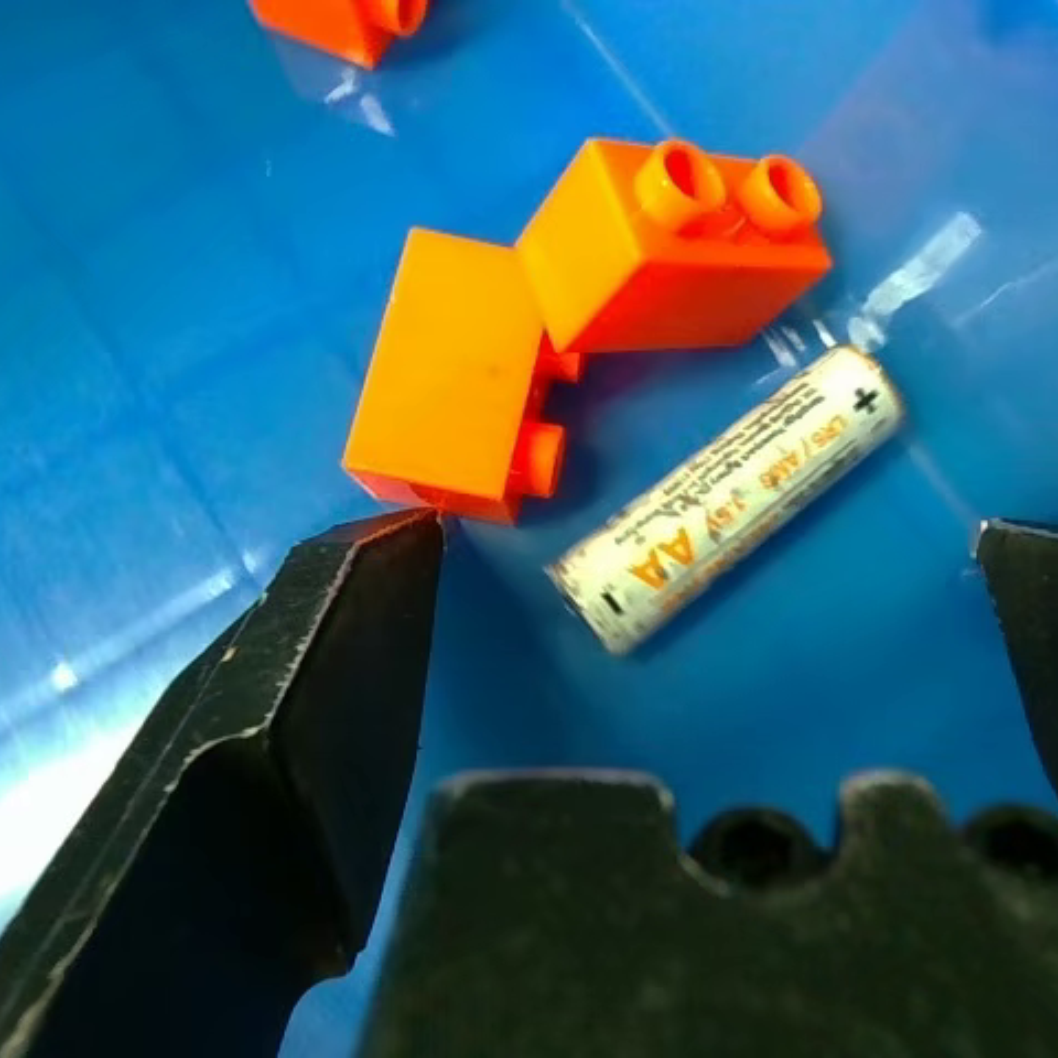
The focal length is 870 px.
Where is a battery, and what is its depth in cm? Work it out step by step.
Pixel: (726, 497)
Edge pixels: (583, 613), (888, 377)
Apparent size = sqrt((888 - 583)^2 + (613 - 377)^2) = 386 px
Actual size: about 4.6 cm
Distance = focal length * actual size / apparent size = 870 * 4.6 / 386 = 10.4 cm
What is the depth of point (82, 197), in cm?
11.7
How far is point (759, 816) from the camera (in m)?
0.058
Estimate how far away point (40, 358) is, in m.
0.112
